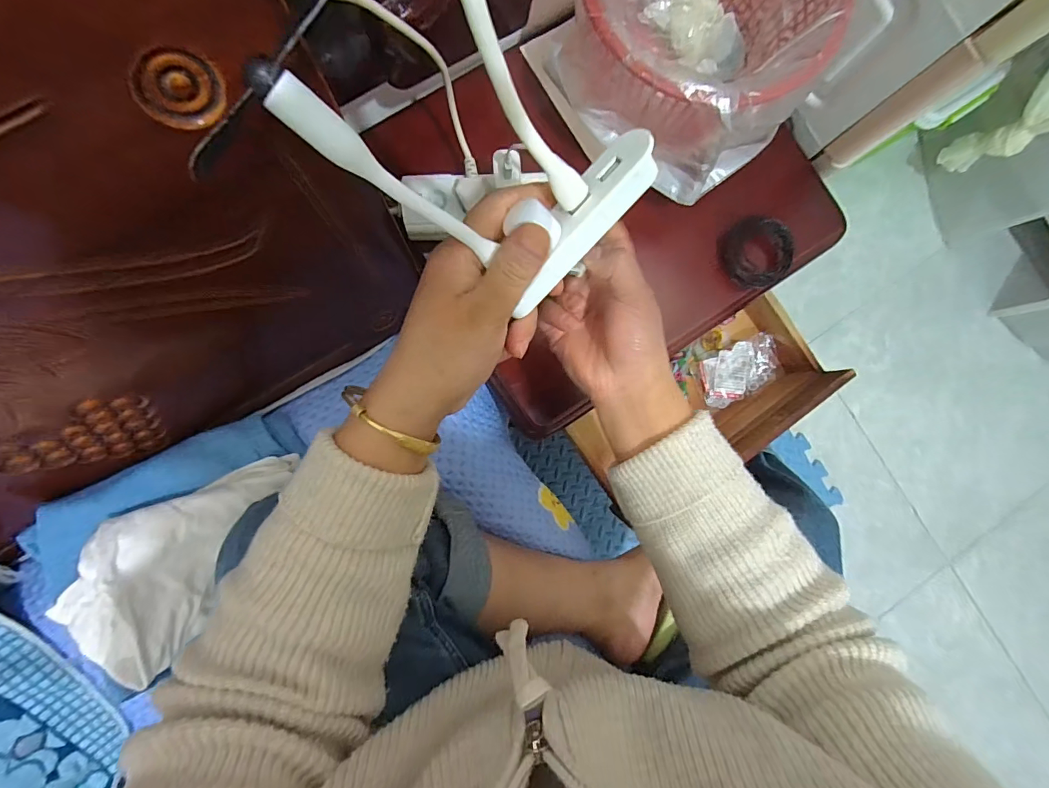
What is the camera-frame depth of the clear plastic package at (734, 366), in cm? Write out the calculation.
Edges: (702, 387), (775, 351)
Physical span across the view ≈ 12.3 cm
Apparent span = sqrt((775 - 702)^2 + (387 - 351)^2) = 81 px
Focal length ≈ 450 px
Depth = focal length * physical span / apparent span = 450 * 12.3 / 81 = 68.3 cm
